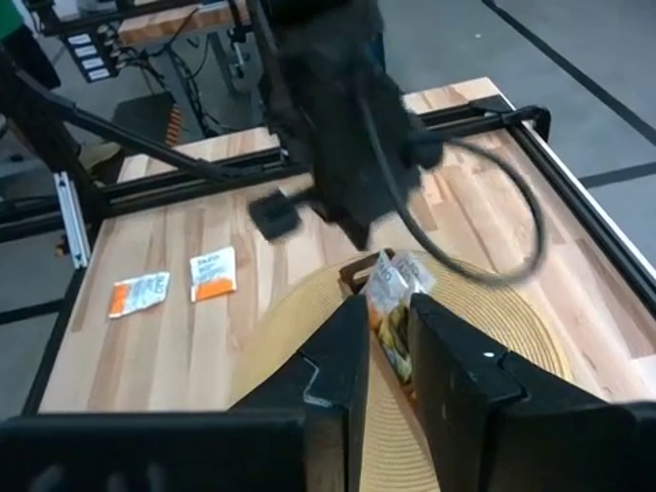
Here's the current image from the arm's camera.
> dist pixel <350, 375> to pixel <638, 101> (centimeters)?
About 268.0 centimeters.
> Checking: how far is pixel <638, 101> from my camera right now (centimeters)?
About 211.8 centimeters.
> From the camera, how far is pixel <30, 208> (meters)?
About 0.832 meters.
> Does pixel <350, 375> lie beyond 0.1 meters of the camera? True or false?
False.
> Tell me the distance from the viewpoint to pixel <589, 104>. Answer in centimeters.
About 217.7 centimeters.
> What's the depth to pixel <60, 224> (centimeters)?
About 80.1 centimeters.
